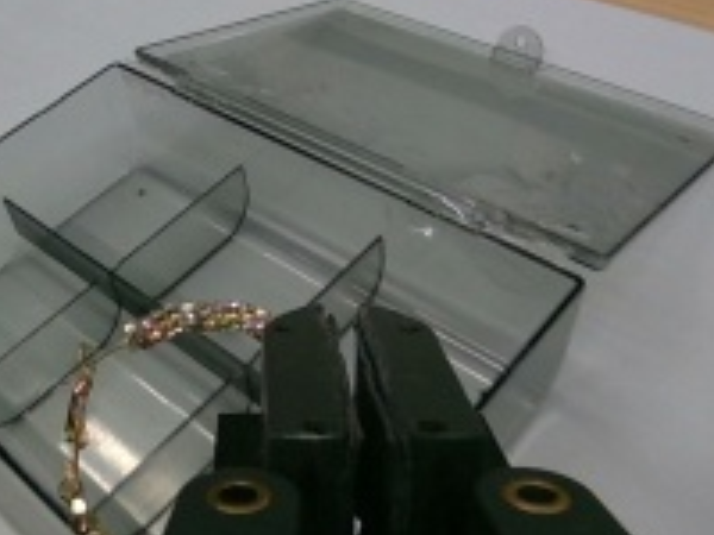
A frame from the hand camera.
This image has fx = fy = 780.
The depth of point (240,497) is 7 cm.
The image puts point (223,65) at a depth of 28 cm.
As the crow flies, point (223,65) to point (630,87) is 16 cm.
From point (708,65) to point (462,112) it is 11 cm.
The depth gap between point (119,244) and the farther point (630,87) is 4 cm.
